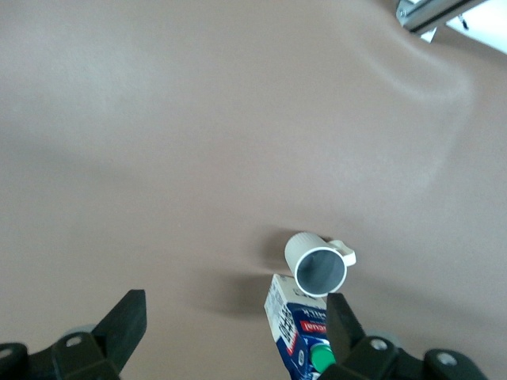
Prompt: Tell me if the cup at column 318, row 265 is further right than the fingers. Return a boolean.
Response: true

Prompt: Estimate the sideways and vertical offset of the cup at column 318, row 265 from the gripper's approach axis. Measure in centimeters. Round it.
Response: right 12 centimeters; down 9 centimeters

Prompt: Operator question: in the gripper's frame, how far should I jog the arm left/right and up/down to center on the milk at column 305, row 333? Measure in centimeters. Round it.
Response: right 8 centimeters; down 14 centimeters

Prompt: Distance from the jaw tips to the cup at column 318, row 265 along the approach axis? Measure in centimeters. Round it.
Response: ~36 centimeters

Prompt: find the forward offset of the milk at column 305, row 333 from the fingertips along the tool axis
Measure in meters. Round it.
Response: ~0.23 meters

